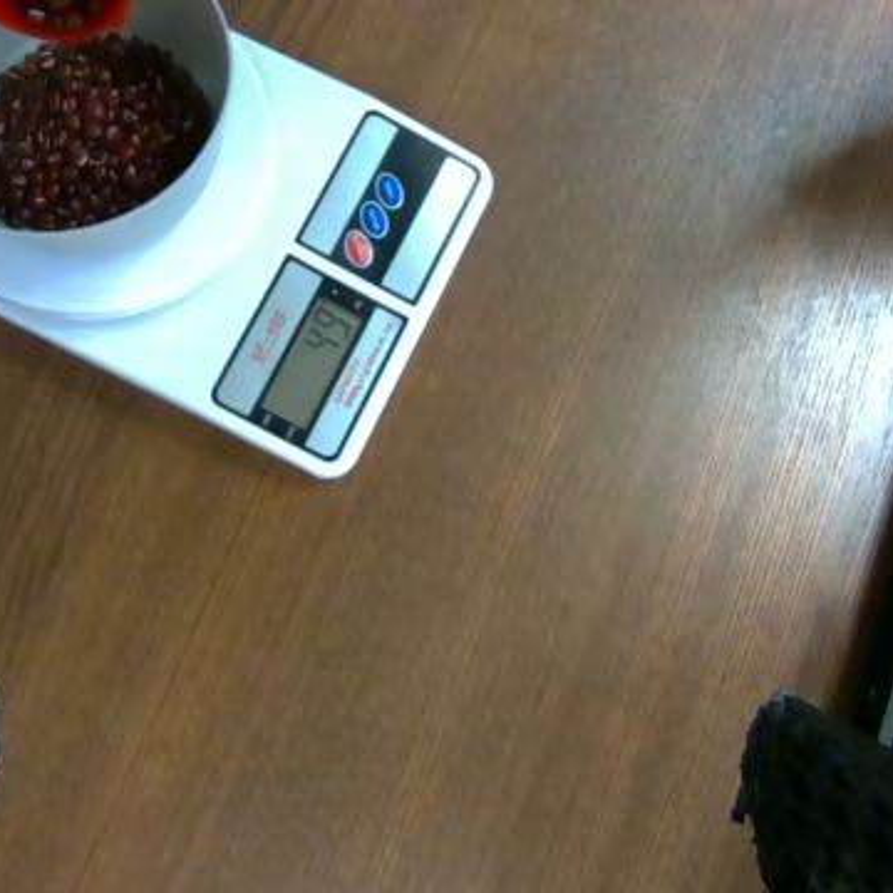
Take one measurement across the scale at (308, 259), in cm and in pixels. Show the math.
Physical size ≈ 15.2 cm
Edges: (111, 371), (271, 51)
Apparent size = sqrt((271 - 111)^2 + (371 - 51)^2) = 358 px
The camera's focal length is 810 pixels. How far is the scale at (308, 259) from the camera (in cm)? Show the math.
Depth = focal length * physical size / apparent size = 810 * 15.2 / 358 = 34.4 cm
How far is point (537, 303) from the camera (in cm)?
35.1
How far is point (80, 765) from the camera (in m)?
0.311
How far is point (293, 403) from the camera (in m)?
0.320
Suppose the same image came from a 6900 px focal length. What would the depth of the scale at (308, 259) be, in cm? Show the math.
Depth = focal length * physical size / apparent size = 6900 * 15.2 / 358 = 293.0 cm
